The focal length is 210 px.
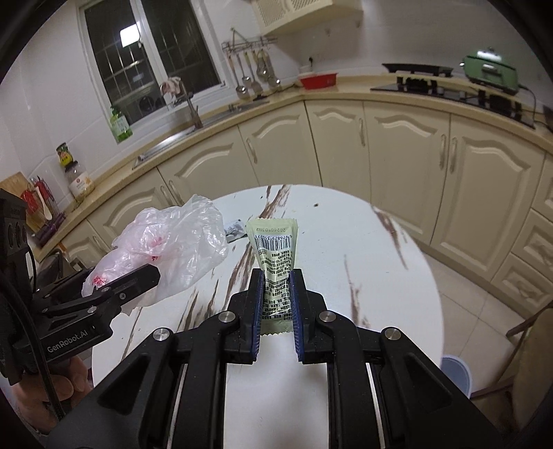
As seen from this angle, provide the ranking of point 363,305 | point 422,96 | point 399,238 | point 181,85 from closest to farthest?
point 363,305 → point 399,238 → point 422,96 → point 181,85

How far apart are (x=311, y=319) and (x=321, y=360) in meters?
0.018

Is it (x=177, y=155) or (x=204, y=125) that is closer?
(x=177, y=155)

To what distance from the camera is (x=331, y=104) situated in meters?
0.931

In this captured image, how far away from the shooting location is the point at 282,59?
1382 millimetres

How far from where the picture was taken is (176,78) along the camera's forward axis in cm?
96.5

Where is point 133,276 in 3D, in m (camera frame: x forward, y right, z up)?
(0.130, -0.104, -0.039)

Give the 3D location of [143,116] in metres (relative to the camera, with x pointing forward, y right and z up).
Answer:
(1.159, -0.920, 0.747)

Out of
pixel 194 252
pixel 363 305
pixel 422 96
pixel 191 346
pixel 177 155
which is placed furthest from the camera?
pixel 177 155

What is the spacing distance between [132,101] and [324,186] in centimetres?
149.1

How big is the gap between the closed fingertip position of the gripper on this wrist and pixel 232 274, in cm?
18.6

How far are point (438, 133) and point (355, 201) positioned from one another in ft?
1.944

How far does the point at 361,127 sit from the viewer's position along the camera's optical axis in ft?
2.857

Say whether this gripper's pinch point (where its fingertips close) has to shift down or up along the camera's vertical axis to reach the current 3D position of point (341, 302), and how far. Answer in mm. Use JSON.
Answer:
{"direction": "down", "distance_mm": 52}

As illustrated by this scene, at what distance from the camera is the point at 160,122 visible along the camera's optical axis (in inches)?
46.25

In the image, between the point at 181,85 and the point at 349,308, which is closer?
the point at 349,308

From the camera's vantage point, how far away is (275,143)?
1.094 metres

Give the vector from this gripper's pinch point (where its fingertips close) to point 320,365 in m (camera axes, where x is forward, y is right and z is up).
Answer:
(0.043, 0.044, -0.103)

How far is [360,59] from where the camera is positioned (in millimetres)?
1068

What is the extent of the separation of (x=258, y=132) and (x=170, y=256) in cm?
99.0

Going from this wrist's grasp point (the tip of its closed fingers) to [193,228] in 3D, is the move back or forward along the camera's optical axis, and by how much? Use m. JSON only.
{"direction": "forward", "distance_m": 0.038}

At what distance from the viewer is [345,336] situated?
68 millimetres

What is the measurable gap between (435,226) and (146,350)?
42.98 inches

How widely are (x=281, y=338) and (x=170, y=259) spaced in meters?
0.142

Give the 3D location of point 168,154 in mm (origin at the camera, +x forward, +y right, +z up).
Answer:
(820, -464, 299)

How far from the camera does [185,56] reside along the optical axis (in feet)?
3.617

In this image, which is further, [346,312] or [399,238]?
[399,238]
